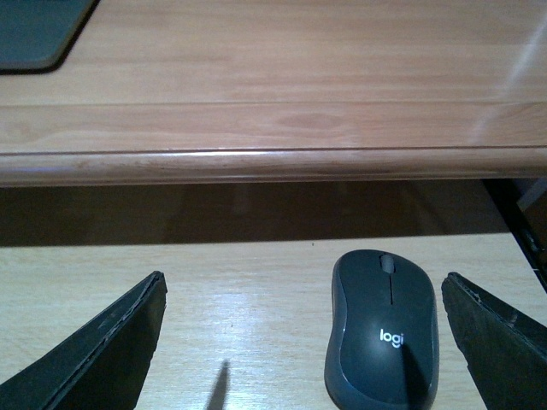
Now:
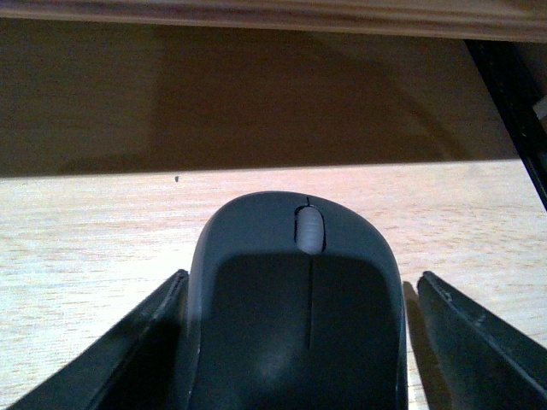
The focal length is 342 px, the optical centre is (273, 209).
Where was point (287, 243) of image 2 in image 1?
[378, 268]
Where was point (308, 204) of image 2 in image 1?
[385, 254]
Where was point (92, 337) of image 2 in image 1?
[282, 319]
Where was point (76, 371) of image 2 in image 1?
on the gripper
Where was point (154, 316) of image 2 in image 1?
on the gripper
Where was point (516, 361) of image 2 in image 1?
on the gripper
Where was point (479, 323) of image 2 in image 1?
on the gripper
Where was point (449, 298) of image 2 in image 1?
on the gripper
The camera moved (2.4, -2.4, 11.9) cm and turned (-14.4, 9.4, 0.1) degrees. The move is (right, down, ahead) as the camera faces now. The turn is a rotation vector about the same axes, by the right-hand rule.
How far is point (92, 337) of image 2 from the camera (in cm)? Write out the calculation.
Match in image 1: (282, 319)
Lens distortion: small
Without the rotation = (282, 319) rotated by (14.4, -9.4, -0.1) degrees = (226, 230)
Shift in x = 226 - 92 = 134 px
Pixels from centre = 226 - 273 = -47 px
Depth = (focal length * move right - pixels from centre * move ahead) / shift = (342 * 2.4 - (-47) * 11.9) / 134 = (820.8 - (-559.3)) / 134 = 1380.1 / 134 = 10.3 cm
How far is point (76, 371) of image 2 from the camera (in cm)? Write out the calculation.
Match in image 1: it moves with the camera, so can't triangulate
Depth by eye ~ 6.3 cm
